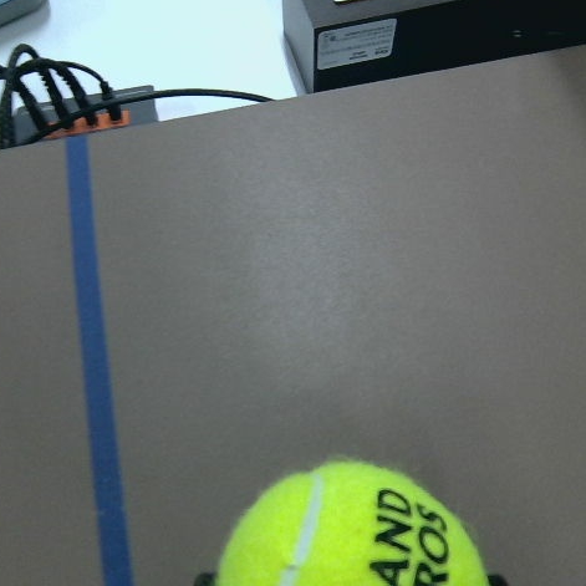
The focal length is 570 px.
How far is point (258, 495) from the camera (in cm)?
20.6
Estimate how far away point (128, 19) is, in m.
0.43
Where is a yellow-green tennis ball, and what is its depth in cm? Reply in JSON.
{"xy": [345, 523], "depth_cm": 12.8}
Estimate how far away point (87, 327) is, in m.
0.23
